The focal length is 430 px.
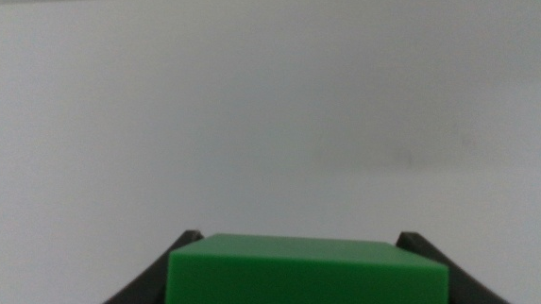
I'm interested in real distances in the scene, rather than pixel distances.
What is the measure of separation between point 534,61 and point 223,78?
159 millimetres

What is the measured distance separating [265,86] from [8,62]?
0.438 ft

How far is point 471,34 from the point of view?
0.727 feet

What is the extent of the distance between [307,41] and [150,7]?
85 millimetres

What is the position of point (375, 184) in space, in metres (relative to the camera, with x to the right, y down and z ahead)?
(0.051, 0.016, 0.207)

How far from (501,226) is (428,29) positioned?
0.10m

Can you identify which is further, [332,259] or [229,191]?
[229,191]

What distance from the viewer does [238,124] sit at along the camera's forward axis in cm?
21.4

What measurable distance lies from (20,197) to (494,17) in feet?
0.84

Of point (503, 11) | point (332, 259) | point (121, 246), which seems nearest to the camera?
point (332, 259)

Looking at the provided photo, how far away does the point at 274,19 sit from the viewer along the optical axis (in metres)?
0.22

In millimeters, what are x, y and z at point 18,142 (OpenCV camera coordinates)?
(-126, -5, 213)

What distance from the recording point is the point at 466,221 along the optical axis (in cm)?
20.4

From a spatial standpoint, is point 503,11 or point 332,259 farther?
point 503,11

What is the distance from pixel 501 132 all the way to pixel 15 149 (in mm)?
241

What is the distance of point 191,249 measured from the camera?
100mm

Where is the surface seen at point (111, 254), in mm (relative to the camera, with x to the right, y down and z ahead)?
(-75, 49, 203)

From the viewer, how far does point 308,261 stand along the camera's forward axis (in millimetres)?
86

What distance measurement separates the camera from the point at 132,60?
22.1cm

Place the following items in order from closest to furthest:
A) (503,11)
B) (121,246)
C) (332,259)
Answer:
(332,259) → (121,246) → (503,11)

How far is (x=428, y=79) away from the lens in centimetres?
21.7

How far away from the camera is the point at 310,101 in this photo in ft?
0.71

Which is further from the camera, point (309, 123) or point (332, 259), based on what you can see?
point (309, 123)
